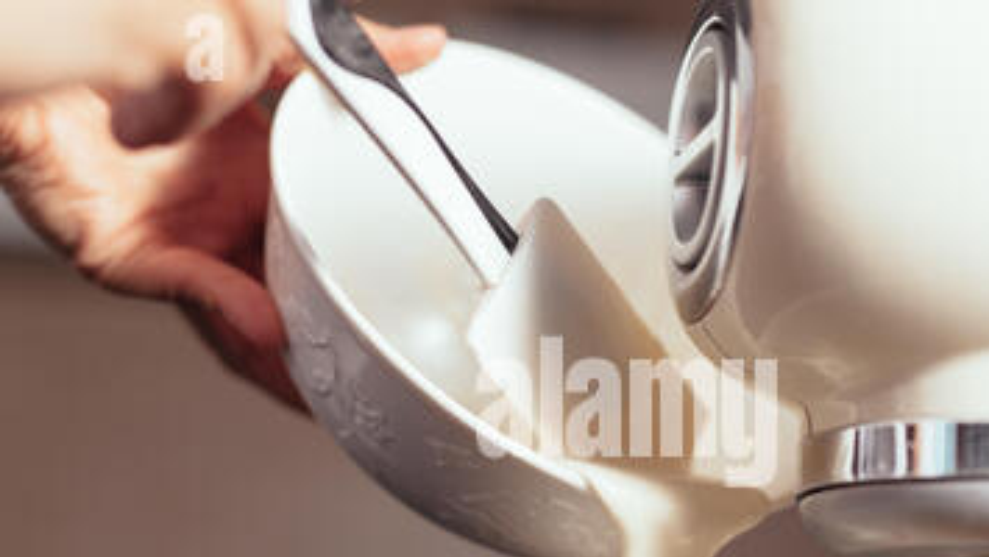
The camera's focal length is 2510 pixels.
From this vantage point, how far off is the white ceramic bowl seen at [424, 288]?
Looks like 86.6 cm.
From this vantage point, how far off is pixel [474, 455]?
Looks like 75.4 cm.
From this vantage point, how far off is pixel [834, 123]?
Looks like 62.5 cm.
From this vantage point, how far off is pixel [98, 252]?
Looks like 92.0 cm.
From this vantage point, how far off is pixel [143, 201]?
Looks like 93.2 cm.
